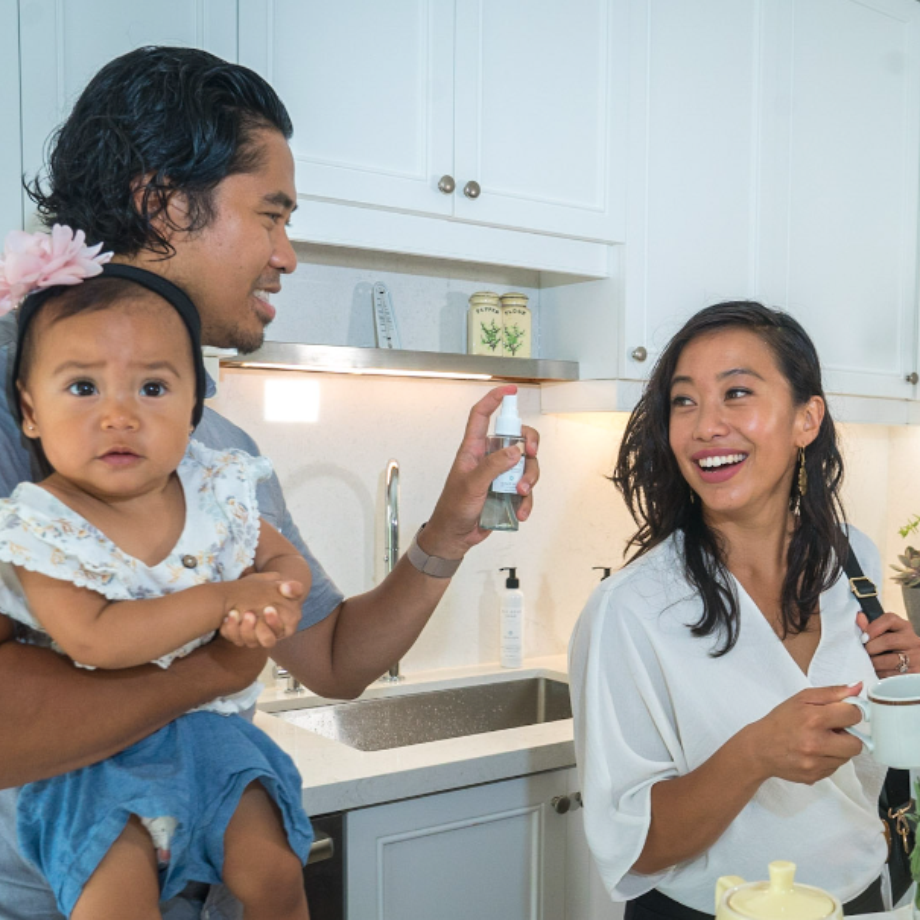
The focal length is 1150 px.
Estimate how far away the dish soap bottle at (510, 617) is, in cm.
273.6
